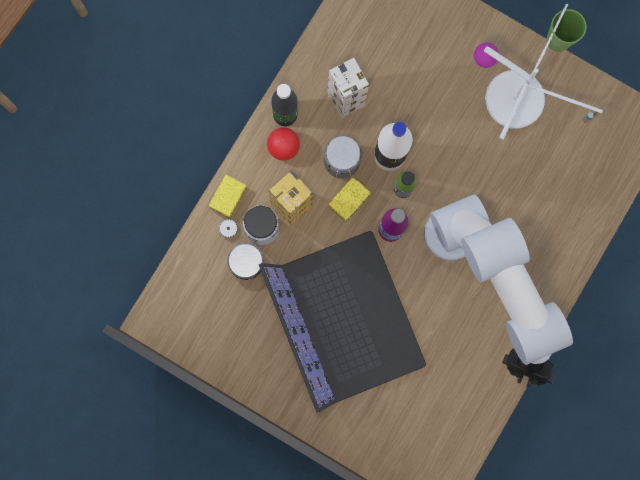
What's the camera depth reading for the cup located at x=566, y=30? roughly 8.9 ft
What distance separates the box located at x=347, y=87 from the camera? roughly 8.7 ft
Does the gap between the lens and the spot at x=160, y=31 exceed 20 ft? no
Q: distance between the cup located at x=566, y=30 and the box located at x=347, y=87? roughly 1.7 ft
